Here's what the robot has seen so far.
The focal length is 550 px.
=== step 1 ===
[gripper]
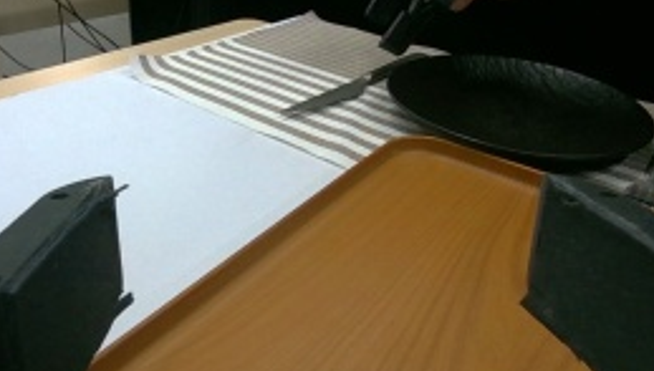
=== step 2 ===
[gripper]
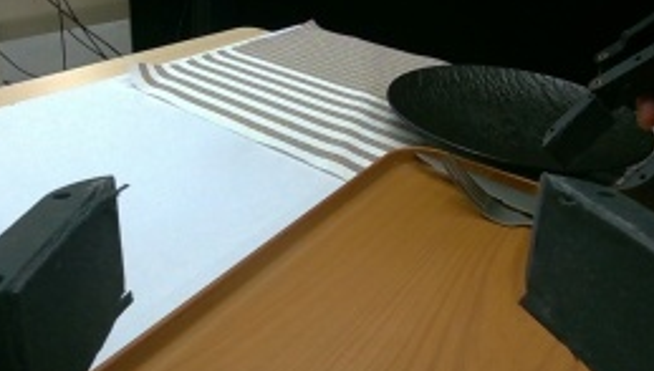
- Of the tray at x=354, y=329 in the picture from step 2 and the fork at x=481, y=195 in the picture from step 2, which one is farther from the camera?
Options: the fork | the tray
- the fork
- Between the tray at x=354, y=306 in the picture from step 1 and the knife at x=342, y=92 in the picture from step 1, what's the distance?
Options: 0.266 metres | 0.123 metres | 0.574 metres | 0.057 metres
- 0.266 metres
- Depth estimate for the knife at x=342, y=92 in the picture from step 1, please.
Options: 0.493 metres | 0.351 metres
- 0.493 metres
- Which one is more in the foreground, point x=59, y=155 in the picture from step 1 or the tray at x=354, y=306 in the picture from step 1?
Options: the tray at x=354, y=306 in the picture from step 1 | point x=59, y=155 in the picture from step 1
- the tray at x=354, y=306 in the picture from step 1
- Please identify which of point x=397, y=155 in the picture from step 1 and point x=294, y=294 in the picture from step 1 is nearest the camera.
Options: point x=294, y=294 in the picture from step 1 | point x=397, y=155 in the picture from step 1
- point x=294, y=294 in the picture from step 1
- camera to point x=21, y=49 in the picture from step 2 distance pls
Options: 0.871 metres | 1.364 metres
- 1.364 metres
